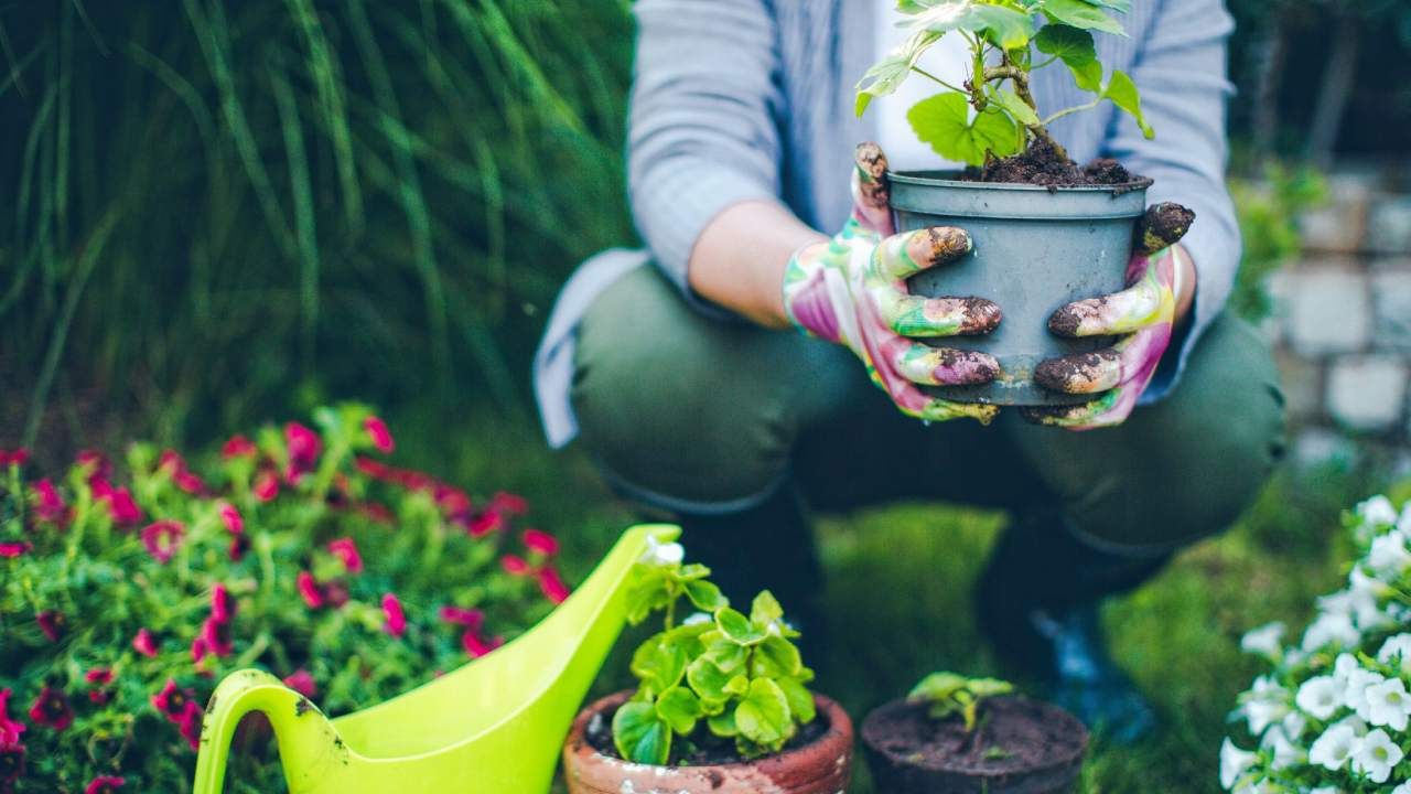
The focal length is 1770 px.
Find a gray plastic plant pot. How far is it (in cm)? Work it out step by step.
Position in the image: (1022, 265)
Edge pixels: (991, 182), (1064, 403)
Apparent span = sqrt((1064 - 991)**2 + (403 - 182)**2) = 233 px
True span ~ 12.6 cm
Distance from the camera = focal length * true span / apparent span = 1770 * 12.6 / 233 = 95.7 cm
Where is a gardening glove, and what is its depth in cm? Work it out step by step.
Position in the image: (885, 304)
Edge pixels: (854, 157), (987, 422)
Apparent span = sqrt((987 - 854)**2 + (422 - 157)**2) = 297 px
True span ~ 16.6 cm
Distance from the camera = focal length * true span / apparent span = 1770 * 16.6 / 297 = 98.9 cm
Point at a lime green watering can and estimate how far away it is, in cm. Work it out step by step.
Position in the image: (443, 712)
Edge pixels: (194, 793), (676, 534)
Apparent span = sqrt((676 - 194)**2 + (793 - 534)**2) = 547 px
True span ~ 32.1 cm
Distance from the camera = focal length * true span / apparent span = 1770 * 32.1 / 547 = 103.9 cm
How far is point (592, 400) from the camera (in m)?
1.213
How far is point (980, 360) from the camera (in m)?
0.962
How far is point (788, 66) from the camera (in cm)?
126.6
